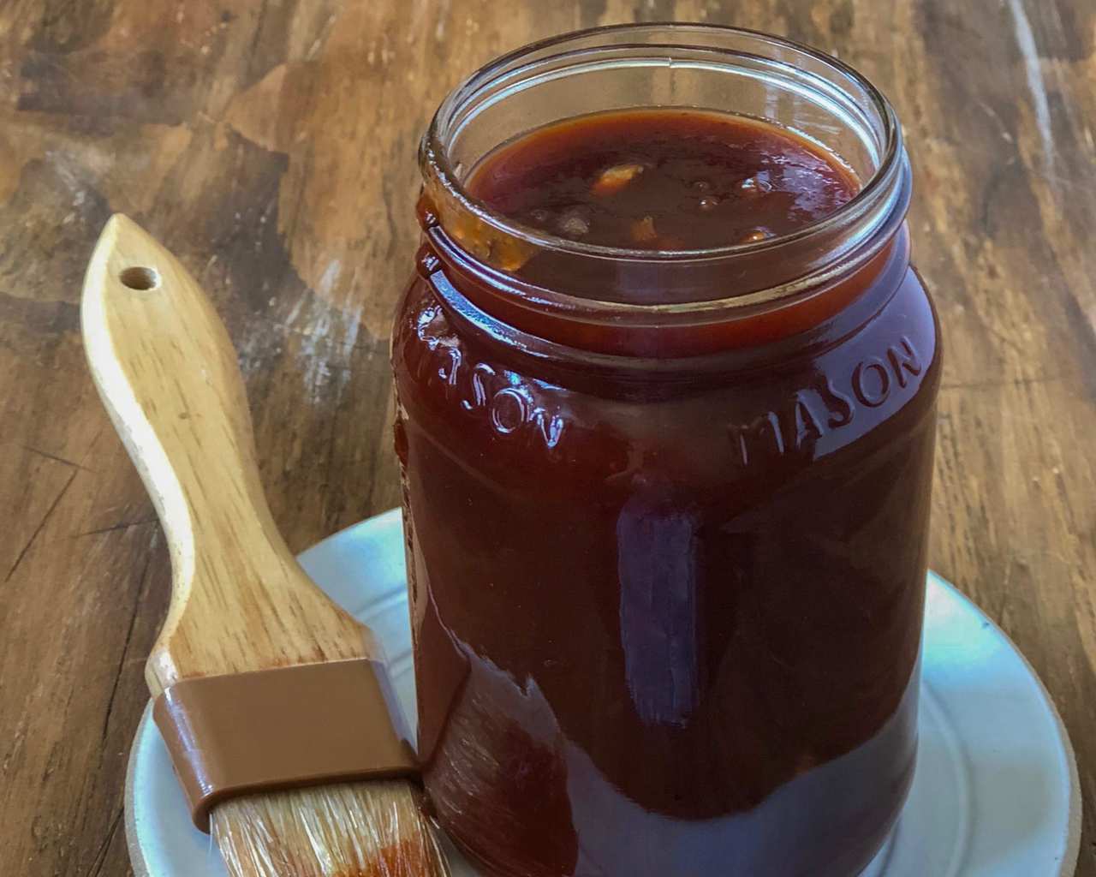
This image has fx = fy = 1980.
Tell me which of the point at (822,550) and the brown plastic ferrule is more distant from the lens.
brown plastic ferrule
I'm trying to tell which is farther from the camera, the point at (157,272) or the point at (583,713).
point at (157,272)
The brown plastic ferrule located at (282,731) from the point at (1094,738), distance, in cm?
14.7
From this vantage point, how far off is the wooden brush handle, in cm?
37.6
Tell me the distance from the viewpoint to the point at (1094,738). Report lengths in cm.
36.0
